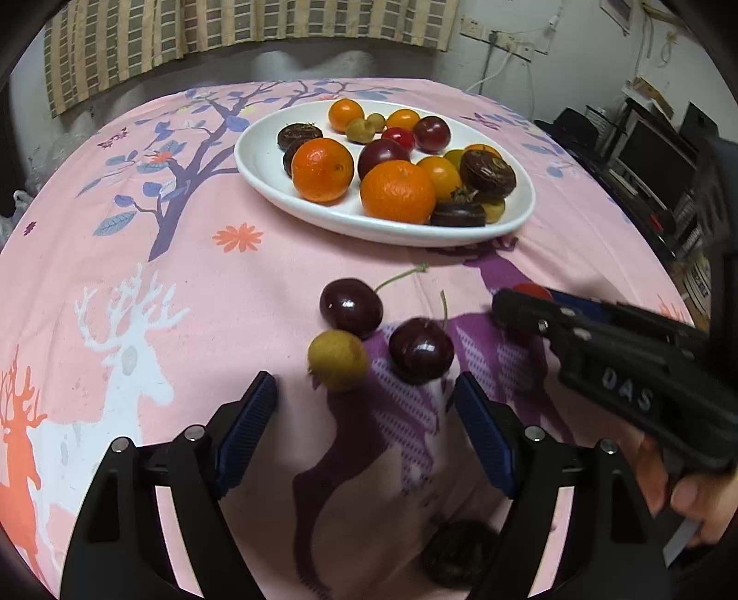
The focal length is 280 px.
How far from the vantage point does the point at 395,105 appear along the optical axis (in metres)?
0.285

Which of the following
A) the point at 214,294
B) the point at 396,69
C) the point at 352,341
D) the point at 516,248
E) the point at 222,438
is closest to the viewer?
the point at 222,438

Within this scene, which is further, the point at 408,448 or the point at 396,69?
the point at 396,69

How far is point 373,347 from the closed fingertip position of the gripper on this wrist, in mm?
16

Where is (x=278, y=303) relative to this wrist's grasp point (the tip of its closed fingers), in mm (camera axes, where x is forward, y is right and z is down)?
(13, -45, -35)

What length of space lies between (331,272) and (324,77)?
3.070 feet

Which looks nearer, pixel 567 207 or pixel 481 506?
pixel 481 506

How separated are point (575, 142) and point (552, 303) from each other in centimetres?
112.2

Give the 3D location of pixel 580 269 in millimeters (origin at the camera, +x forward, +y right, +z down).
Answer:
(176, 170, -27)

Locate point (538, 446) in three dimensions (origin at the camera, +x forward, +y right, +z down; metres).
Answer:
(0.064, 0.051, 0.041)

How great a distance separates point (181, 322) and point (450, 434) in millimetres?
147

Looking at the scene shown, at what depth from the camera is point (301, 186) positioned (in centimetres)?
16.7

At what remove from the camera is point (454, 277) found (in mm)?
170

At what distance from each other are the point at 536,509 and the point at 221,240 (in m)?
0.200

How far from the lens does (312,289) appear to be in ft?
0.500

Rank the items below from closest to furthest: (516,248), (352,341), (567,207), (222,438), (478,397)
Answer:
(222,438), (478,397), (352,341), (516,248), (567,207)

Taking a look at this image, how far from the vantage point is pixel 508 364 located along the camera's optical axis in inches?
5.53

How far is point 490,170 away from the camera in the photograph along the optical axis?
16.0 cm

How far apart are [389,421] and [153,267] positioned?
0.559 feet

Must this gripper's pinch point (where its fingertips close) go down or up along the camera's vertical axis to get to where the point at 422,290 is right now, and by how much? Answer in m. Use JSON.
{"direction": "up", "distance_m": 0.043}

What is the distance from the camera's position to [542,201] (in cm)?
24.8

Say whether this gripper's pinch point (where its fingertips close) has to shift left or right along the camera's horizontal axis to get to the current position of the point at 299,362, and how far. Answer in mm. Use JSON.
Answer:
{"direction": "left", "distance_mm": 30}

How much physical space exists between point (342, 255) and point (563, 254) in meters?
0.171

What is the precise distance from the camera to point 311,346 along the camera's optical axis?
11.5 centimetres

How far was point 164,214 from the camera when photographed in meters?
0.179

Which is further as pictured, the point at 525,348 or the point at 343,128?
the point at 343,128

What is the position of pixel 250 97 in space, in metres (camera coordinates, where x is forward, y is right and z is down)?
(0.322, -0.175, -0.316)
